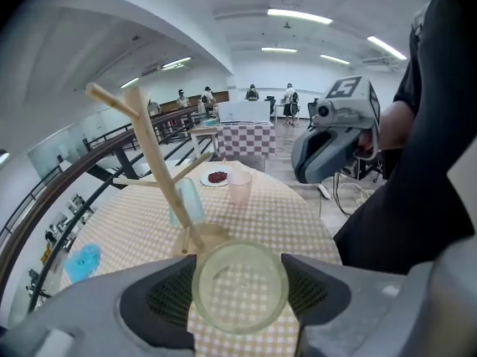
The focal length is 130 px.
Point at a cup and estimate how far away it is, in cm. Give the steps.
Location: (240, 196)
Opposite edges: (240, 170), (240, 206)
Apparent span = 206 − 170 = 36 px
True span ≈ 11.4 cm
Depth = focal length × true span / apparent span = 130 × 11.4 / 36 = 41.2 cm
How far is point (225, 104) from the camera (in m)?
1.34
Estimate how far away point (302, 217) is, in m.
0.36
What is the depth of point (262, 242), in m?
0.32
